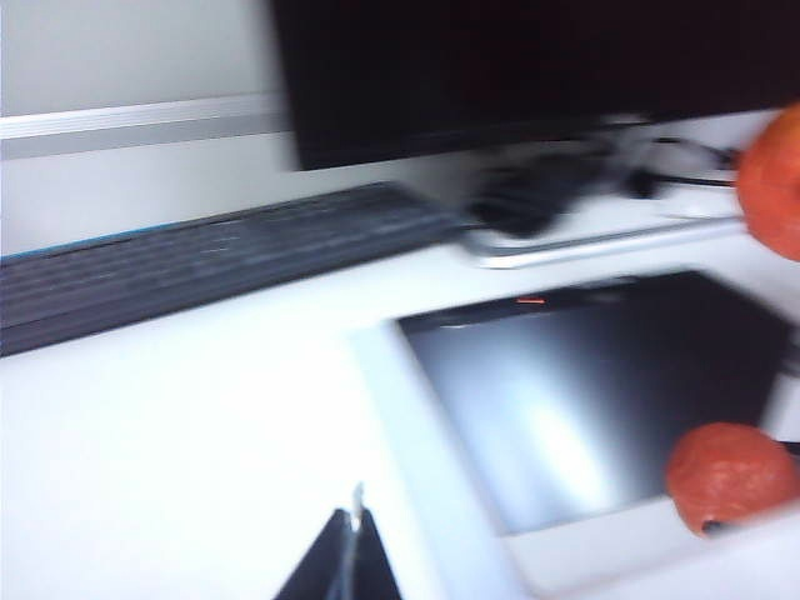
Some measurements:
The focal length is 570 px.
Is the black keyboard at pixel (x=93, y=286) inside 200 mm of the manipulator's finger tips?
no
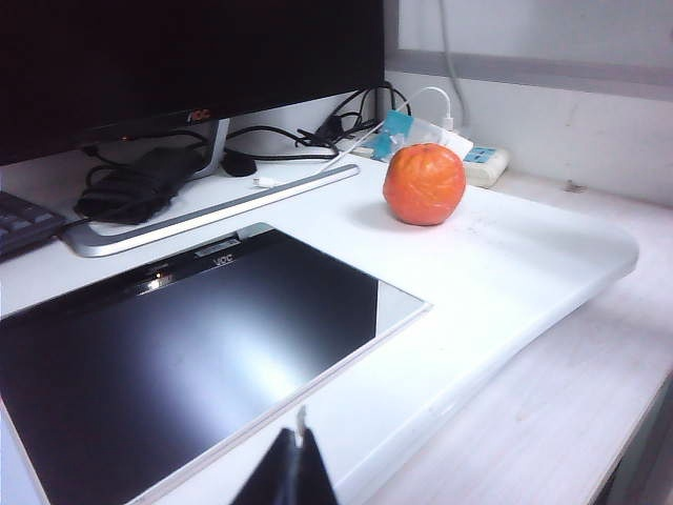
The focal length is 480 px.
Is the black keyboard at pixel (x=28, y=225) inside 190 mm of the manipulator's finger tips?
no
